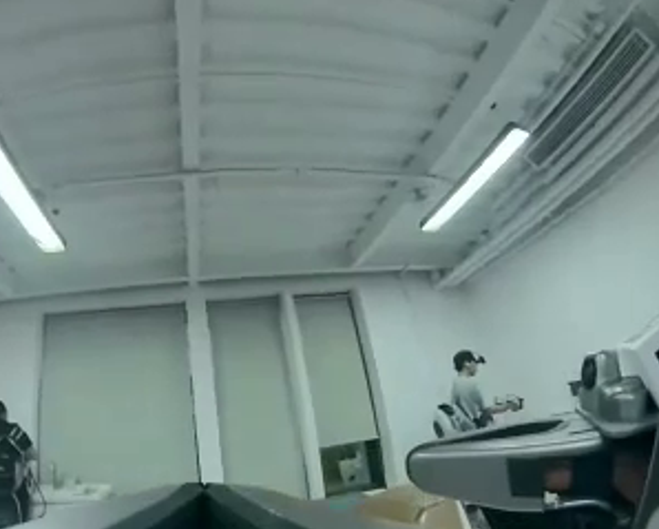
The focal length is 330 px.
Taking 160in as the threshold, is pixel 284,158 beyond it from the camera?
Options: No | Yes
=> No
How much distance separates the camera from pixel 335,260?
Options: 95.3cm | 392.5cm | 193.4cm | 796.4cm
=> 392.5cm
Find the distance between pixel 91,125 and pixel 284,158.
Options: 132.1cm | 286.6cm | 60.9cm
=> 132.1cm
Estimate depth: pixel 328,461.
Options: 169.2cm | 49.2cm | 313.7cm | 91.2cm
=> 313.7cm
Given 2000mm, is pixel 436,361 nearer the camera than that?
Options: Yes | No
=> No
